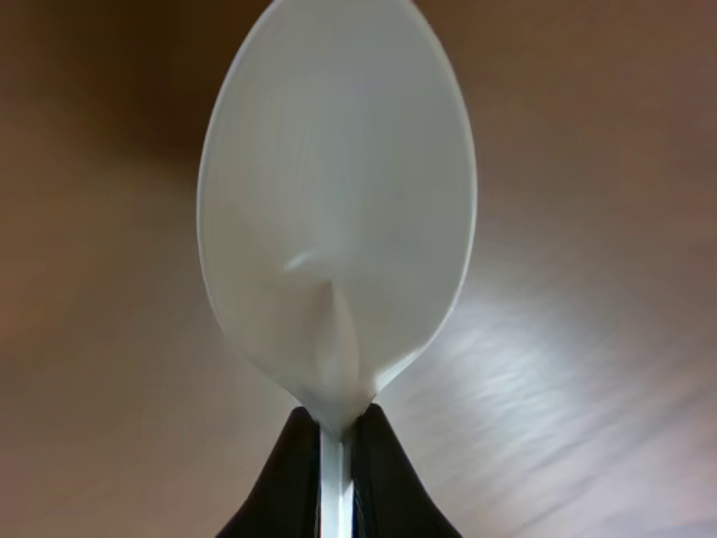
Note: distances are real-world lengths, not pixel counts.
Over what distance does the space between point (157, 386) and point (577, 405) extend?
0.444ft

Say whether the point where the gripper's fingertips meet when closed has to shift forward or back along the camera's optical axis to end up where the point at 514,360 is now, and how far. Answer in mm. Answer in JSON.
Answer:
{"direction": "forward", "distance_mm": 59}

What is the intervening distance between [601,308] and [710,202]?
0.04 m

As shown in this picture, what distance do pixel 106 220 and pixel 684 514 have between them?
21.7 centimetres

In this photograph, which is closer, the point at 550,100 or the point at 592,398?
the point at 550,100

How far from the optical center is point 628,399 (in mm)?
160

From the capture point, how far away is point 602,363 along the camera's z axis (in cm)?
15.5

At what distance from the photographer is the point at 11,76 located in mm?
118

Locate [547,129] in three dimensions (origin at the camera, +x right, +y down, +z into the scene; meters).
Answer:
(0.049, -0.036, 0.129)

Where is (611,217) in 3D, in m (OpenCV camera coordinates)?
(0.070, -0.014, 0.138)

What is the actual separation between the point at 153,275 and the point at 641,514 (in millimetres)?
187

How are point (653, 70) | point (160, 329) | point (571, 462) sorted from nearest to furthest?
point (653, 70) → point (160, 329) → point (571, 462)

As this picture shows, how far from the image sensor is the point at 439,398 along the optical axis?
157 mm

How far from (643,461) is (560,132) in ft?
0.38

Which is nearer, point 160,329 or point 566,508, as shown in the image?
point 160,329

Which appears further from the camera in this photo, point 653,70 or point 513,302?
point 513,302

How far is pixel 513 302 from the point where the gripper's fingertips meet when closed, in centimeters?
7.7

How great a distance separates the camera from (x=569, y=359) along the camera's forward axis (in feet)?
0.51

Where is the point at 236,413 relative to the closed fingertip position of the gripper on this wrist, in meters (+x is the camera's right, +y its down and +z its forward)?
(-0.034, 0.013, 0.062)

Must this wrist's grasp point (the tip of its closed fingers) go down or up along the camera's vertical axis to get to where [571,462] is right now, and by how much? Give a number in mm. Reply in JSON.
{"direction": "down", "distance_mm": 31}

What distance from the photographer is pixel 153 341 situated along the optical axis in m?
0.15

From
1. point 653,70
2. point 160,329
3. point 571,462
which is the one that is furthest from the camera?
point 571,462

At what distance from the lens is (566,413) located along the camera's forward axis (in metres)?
0.16

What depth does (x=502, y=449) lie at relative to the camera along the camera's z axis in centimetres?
16.6

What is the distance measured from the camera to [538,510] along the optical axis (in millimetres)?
176

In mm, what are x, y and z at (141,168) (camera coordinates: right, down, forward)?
(-59, -27, 127)

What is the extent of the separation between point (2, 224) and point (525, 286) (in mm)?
152
